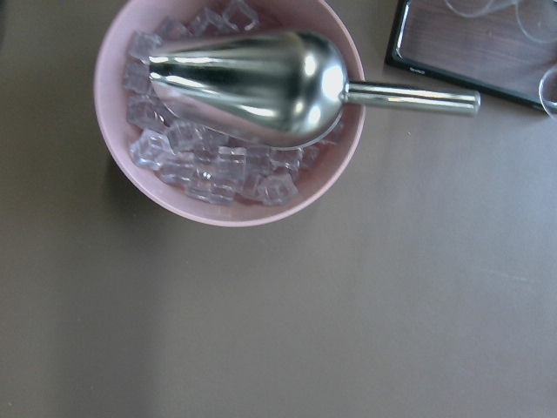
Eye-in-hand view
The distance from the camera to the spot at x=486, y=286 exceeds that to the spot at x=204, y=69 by 132 mm.
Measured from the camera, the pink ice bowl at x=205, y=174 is 340 mm away.
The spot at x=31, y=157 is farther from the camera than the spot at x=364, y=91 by 69 mm.
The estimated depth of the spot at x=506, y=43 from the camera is 430 mm.
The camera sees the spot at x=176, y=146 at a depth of 327 mm.
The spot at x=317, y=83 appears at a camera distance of 286 mm.
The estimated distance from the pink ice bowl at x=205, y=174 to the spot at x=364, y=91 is 144 mm.
